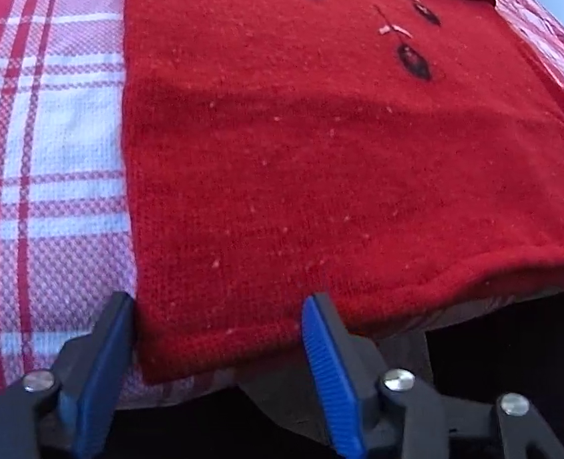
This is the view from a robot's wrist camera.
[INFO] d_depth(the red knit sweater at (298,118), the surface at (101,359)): 7.6 cm
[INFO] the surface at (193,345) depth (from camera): 10.3 cm
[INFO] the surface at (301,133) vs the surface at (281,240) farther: The surface at (301,133)
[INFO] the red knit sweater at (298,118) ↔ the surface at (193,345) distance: 9.4 cm
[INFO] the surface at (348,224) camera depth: 13.9 cm
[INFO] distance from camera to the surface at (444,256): 14.5 cm
